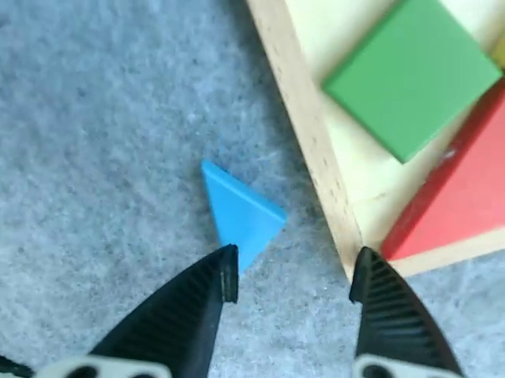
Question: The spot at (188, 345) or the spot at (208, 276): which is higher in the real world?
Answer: the spot at (188, 345)

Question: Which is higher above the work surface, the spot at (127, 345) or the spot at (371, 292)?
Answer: the spot at (127, 345)

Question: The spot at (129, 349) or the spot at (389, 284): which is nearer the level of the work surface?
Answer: the spot at (389, 284)

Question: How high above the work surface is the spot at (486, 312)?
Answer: 0.0 centimetres

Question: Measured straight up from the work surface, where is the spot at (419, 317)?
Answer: 4.4 centimetres

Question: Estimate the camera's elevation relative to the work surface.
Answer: 11.2 centimetres

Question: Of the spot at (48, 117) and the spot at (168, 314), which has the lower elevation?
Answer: the spot at (48, 117)

